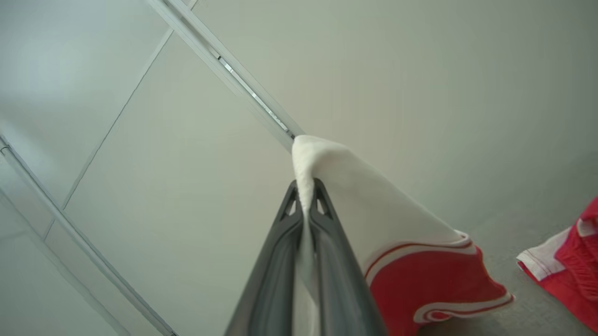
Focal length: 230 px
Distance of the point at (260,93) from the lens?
Estimated at 617 millimetres.
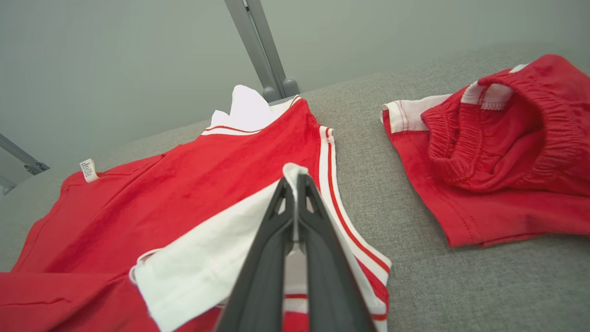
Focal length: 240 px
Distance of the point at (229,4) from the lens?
Estimated at 483 millimetres.
